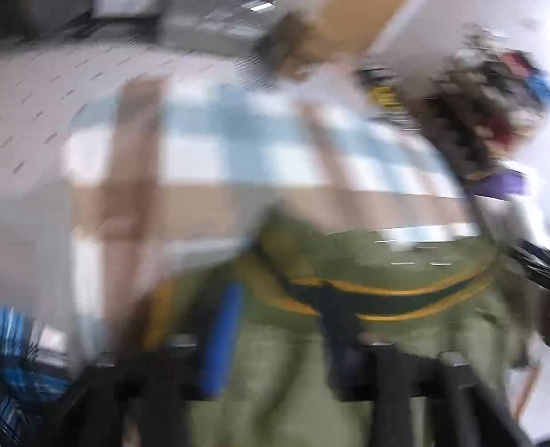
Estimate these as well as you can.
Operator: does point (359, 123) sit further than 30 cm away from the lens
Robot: yes
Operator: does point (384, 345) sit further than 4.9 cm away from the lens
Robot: yes
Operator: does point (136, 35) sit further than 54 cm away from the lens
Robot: yes
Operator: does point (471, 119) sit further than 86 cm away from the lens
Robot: yes
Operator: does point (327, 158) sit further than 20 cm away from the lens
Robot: yes
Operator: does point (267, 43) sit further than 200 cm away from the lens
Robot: no
